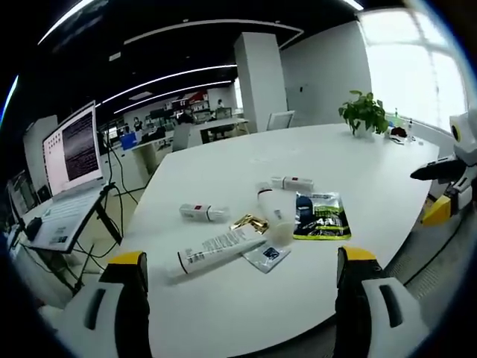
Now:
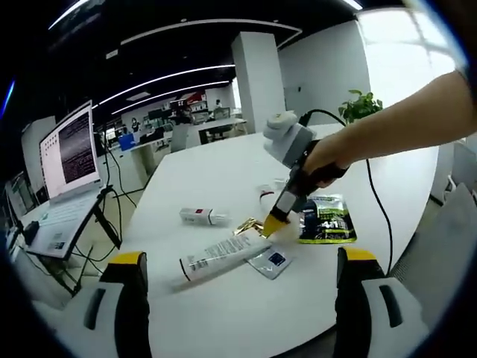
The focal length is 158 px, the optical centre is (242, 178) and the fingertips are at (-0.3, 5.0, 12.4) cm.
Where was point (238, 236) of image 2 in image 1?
[235, 231]
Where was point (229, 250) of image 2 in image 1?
[226, 244]
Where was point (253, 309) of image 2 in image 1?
[247, 302]
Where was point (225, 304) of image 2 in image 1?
[220, 296]
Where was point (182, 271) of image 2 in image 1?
[179, 264]
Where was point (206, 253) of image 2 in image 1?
[203, 247]
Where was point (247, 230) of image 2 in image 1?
[244, 226]
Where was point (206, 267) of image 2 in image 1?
[203, 260]
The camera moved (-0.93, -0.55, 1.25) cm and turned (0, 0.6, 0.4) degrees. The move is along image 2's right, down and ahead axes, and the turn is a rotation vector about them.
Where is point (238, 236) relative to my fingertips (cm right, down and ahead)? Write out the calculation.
Same point in image 1: (235, 231)
Lens distortion: small
Corrected for the turn = (235, 231) rotated by (0, -0.6, -0.4) degrees = (234, 231)
Parallax in y = 231 - 236 = -5 px, too small to triangulate
Depth ~ 28.1 cm
Right of the camera ~ -0.6 cm
Down from the camera ~ 10.8 cm
Offset = (right, down, depth) - fingertips = (-0.6, 10.8, 28.1) - (-0.3, 5.0, 12.4) = (-0.3, 5.8, 15.7) cm
Between the fingers? no
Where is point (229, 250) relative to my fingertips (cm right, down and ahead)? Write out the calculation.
Same point in image 1: (226, 244)
Lens distortion: small
Corrected for the turn = (226, 244) rotated by (0, -0.6, -0.4) degrees = (225, 244)
Parallax in y = 244 - 250 = -6 px, too small to triangulate
Depth ~ 24.4 cm
Right of the camera ~ -2.0 cm
Down from the camera ~ 12.1 cm
Offset = (right, down, depth) - fingertips = (-2.0, 12.1, 24.4) - (-0.3, 5.0, 12.4) = (-1.7, 7.1, 12.0) cm
Between the fingers? no
